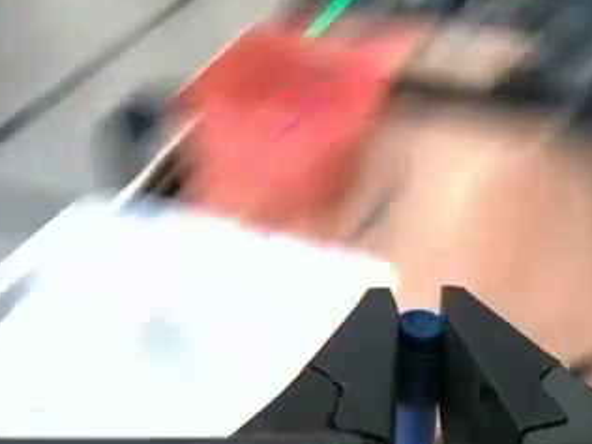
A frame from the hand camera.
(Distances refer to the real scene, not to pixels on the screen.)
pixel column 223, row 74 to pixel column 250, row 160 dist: 9.7cm
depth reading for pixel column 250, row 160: 49.2cm
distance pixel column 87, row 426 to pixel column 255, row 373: 9.7cm
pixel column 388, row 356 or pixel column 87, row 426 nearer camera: Pixel column 388, row 356
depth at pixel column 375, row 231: 48.1cm
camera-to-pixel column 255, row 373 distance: 37.8cm
